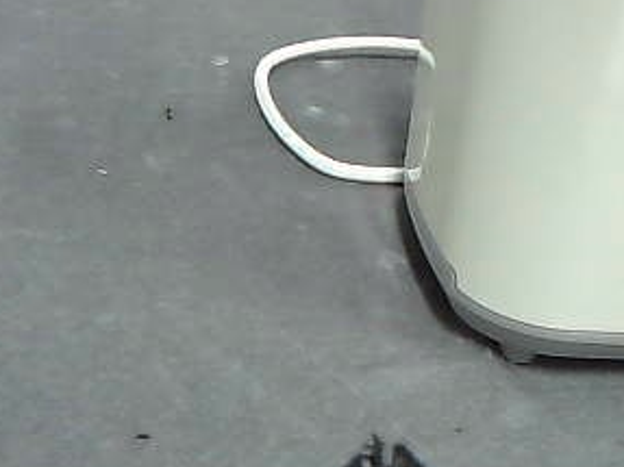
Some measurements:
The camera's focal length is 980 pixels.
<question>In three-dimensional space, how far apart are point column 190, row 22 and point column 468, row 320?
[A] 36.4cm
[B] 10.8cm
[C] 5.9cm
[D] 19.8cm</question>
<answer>A</answer>
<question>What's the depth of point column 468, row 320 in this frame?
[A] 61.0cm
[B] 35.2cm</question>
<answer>B</answer>
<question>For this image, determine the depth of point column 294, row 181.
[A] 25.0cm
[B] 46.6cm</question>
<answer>B</answer>
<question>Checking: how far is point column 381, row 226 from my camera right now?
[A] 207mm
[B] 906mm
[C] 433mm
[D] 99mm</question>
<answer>C</answer>
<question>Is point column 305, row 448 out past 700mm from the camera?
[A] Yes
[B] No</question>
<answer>B</answer>
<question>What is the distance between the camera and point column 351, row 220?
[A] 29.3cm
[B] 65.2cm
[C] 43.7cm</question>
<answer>C</answer>
